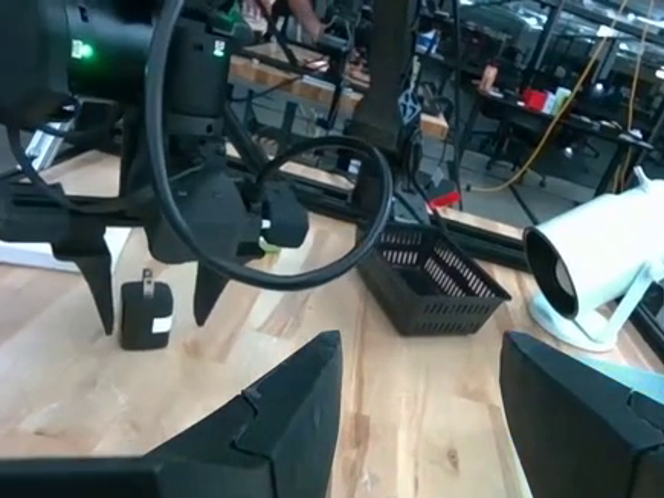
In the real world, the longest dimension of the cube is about 5.6 cm.
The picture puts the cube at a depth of 33.5 cm.
